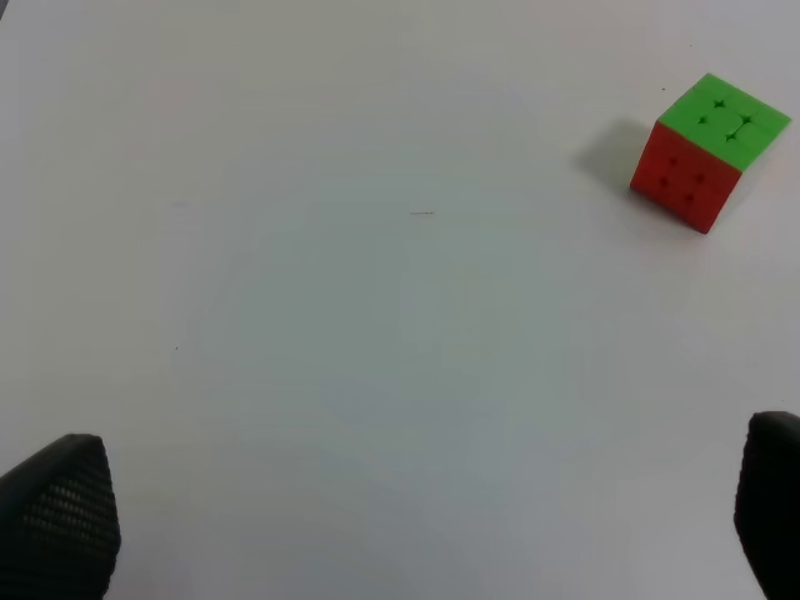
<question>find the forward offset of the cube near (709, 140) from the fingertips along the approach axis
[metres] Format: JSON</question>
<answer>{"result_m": 0.302}</answer>
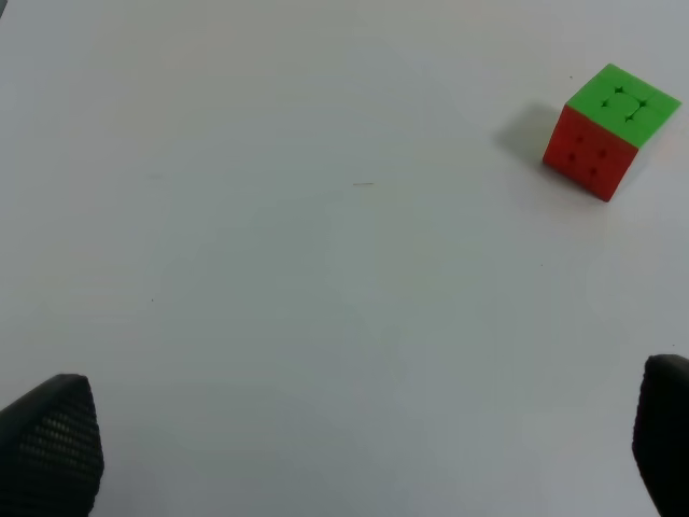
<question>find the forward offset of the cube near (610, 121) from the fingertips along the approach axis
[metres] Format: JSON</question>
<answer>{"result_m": 0.303}</answer>
